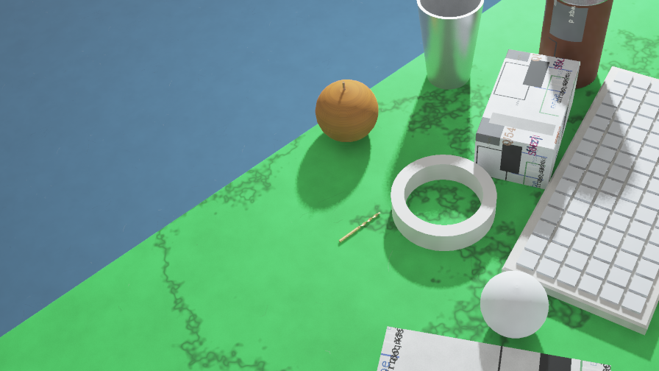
Query: Tell me the distance from the viewpoint to the box at <526, 118>. Roughly is fine.
Result: It's 0.74 meters away.
Query: Hey, which is nearer the camera, point <237, 302> or point <221, 53>?
Result: Point <237, 302> is the nearer one.
Query: What distance is point <652, 279> from the camera at? Roughly is fine.
Result: Around 0.67 meters.
Query: need distance the keyboard at <602, 210> to the box at <526, 118>
Roughly is fine.
Result: Around 0.11 meters.
Query: Which of point <574, 106> and the keyboard at <602, 210> is the camera farther from?
Result: point <574, 106>
